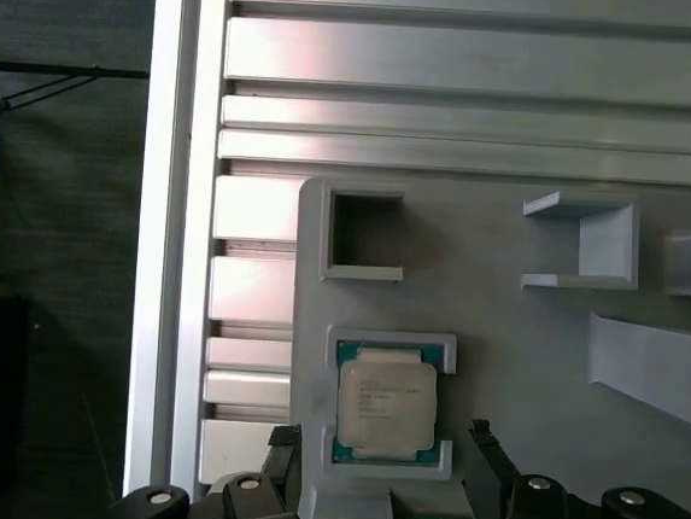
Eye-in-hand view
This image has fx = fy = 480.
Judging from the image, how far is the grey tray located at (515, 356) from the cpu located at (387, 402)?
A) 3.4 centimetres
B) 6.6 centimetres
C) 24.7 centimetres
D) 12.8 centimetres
B) 6.6 centimetres
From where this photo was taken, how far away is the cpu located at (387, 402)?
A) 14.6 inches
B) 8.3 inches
B) 8.3 inches
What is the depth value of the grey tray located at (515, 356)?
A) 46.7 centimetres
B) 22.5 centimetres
B) 22.5 centimetres
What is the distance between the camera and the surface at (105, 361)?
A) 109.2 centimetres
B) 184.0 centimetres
A) 109.2 centimetres
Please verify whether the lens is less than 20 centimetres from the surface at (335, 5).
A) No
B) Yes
A) No
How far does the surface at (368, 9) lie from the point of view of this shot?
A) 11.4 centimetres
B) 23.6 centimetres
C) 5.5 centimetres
B) 23.6 centimetres
